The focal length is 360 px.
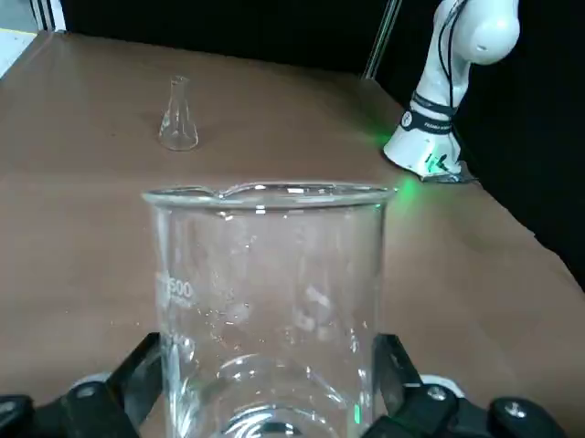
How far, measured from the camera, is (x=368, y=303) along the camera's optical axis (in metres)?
0.22

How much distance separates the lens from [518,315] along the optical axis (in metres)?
0.62

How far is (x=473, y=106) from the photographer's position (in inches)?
39.02

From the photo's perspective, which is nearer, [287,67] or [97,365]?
[97,365]

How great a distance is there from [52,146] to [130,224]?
281 millimetres

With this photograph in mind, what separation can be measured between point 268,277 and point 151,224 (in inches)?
19.17

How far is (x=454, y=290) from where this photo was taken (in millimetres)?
637

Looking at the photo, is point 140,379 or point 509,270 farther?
point 509,270

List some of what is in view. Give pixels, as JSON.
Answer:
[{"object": "beaker", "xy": [264, 309]}]

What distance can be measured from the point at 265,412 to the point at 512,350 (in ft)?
1.80

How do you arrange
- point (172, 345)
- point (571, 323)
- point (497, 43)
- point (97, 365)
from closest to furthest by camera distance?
point (172, 345)
point (97, 365)
point (571, 323)
point (497, 43)

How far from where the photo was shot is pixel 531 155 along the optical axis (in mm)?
846

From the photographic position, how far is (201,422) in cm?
15.6

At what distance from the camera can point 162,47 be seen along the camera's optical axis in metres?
1.25

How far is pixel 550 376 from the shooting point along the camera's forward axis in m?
0.54

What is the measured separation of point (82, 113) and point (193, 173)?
330 millimetres

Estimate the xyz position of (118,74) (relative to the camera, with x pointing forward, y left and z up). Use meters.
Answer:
(1.006, 0.503, 0.429)

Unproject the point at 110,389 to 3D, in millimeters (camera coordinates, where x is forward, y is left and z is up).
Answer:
(102, 53, -48)
